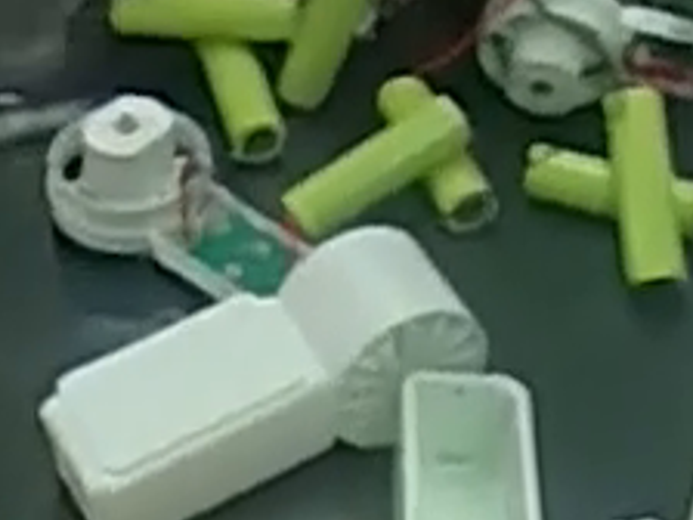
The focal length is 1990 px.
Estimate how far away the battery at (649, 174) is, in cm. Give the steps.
Edges: (629, 86), (658, 284)
Actual size ≈ 5.0 cm
Size in pixels = √((658 - 629)² + (284 - 86)²) = 200 px
Depth = focal length · actual size / size in pixels = 1990 · 5.0 / 200 = 49.8 cm
